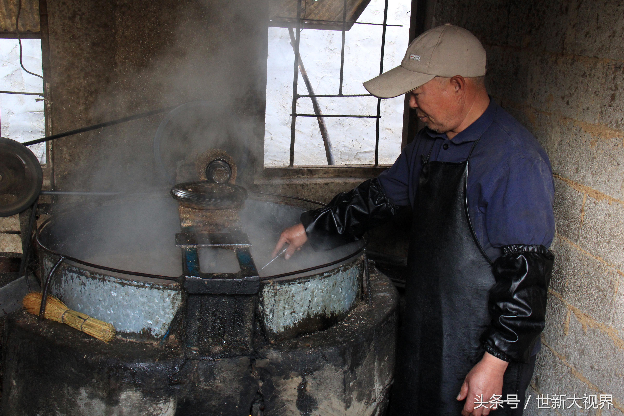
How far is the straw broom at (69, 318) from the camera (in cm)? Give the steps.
Opposite edges: (24, 297), (115, 333)
Actual span ~ 39.4 cm
Apparent span = sqrt((115 - 24)**2 + (333 - 297)**2) = 98 px
Focal length ~ 520 px
Distance = focal length * actual span / apparent span = 520 * 39.4 / 98 = 209.1 cm
